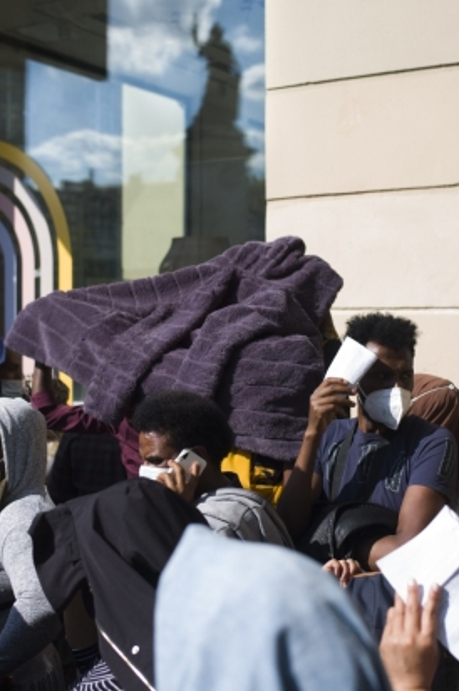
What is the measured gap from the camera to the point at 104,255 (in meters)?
7.10

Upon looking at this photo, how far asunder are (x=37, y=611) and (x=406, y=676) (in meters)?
1.49

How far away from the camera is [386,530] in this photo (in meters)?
2.99

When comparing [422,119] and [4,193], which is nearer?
[422,119]

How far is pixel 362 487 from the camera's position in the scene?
10.6ft

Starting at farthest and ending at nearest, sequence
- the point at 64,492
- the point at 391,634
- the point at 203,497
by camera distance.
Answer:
the point at 64,492
the point at 203,497
the point at 391,634

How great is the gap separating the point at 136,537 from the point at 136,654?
0.26m

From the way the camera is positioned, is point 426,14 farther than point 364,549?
Yes

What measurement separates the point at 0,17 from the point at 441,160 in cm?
425

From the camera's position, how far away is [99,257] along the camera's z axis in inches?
280

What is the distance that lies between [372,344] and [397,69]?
6.82 ft

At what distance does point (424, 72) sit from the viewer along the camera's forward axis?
4.86m

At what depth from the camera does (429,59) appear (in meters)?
4.84

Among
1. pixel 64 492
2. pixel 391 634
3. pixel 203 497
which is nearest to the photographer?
pixel 391 634

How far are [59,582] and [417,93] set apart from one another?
10.7 ft

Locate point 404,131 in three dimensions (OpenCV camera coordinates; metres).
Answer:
(0.85, -1.04, 4.92)

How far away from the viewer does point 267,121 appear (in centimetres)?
531

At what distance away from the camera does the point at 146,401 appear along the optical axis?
9.97 feet

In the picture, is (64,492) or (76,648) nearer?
(76,648)

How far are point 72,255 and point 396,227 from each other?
120 inches

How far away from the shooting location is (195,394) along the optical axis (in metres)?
3.06

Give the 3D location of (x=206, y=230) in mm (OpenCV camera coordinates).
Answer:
(-146, -742, 6579)

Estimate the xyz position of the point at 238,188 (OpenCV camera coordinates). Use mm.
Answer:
(59, -993, 6446)
